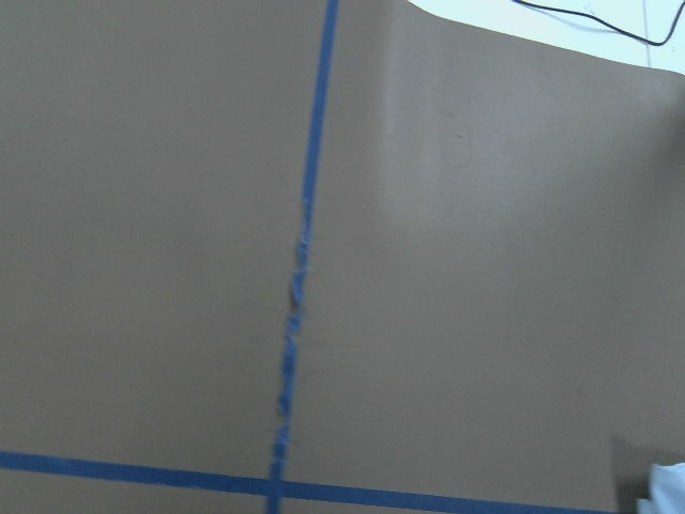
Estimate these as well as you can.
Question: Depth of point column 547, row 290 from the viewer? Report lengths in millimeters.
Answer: 399mm.

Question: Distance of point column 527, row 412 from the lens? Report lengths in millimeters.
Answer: 369mm.

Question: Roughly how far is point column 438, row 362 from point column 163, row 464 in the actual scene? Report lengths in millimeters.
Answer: 200mm.

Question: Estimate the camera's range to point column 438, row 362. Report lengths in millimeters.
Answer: 368mm.

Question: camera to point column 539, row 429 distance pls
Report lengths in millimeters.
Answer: 367mm.

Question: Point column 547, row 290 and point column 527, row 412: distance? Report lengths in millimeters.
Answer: 97mm.

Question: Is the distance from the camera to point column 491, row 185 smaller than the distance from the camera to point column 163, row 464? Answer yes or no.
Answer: No.

